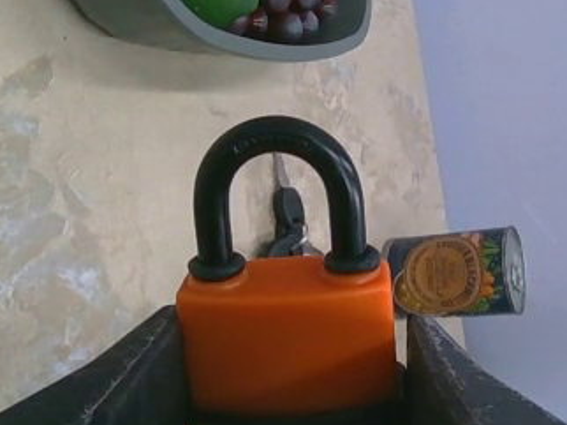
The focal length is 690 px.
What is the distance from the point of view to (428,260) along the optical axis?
22.28 inches

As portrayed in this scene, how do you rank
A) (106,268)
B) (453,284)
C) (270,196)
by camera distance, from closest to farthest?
(106,268) → (270,196) → (453,284)

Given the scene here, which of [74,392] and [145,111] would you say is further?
[145,111]

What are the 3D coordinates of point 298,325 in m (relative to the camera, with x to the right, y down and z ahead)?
(0.003, 0.021, 0.128)

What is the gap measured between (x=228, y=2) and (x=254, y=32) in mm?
84

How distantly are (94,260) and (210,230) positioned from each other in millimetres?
195

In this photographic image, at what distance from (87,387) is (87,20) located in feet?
0.858

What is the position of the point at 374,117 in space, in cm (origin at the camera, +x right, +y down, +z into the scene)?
(8.2, -8.6, 61.7)

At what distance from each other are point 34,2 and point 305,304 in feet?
0.765

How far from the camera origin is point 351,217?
127 mm

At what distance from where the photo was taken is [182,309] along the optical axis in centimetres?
13.5

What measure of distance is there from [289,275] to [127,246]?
21.3 cm

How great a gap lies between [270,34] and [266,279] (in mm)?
297

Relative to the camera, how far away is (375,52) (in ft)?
2.098

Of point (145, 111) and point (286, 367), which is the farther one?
point (145, 111)

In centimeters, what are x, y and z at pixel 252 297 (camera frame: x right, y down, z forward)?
(-0.6, 1.6, 13.0)

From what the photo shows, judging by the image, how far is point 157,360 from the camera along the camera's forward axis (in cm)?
11.5

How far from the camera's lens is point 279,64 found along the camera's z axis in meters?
0.477

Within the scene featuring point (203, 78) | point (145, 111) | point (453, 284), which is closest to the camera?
point (145, 111)

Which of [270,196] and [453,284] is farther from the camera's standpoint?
[453,284]

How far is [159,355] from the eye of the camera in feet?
0.383

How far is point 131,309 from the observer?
0.330m

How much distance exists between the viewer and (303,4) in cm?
41.0
